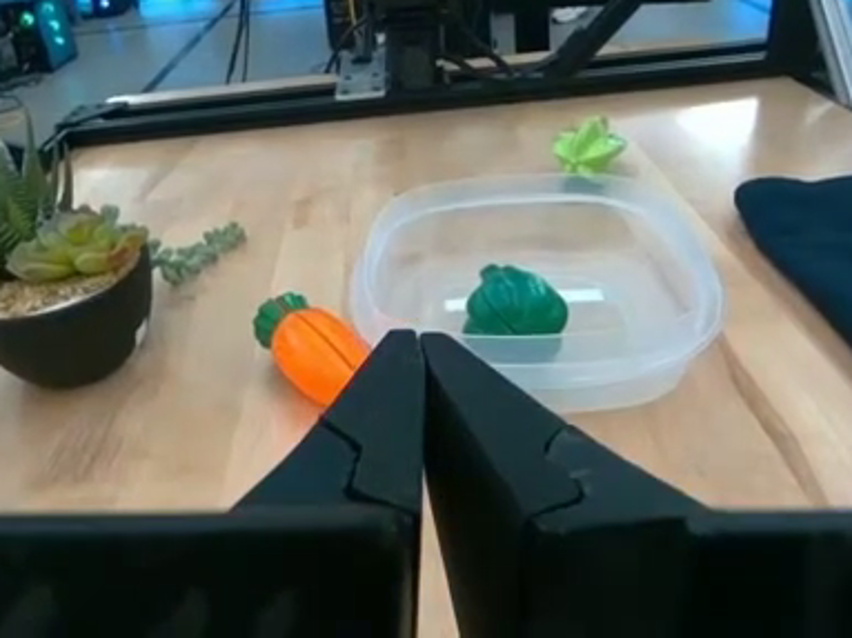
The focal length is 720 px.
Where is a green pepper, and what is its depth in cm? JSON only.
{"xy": [514, 303], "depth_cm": 33.0}
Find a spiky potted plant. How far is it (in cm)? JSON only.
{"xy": [50, 267], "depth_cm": 36.6}
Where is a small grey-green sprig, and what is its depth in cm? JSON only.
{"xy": [183, 261], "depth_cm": 48.4}
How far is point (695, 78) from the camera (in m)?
0.705
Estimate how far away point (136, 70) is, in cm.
414.7
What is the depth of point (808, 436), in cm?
29.9
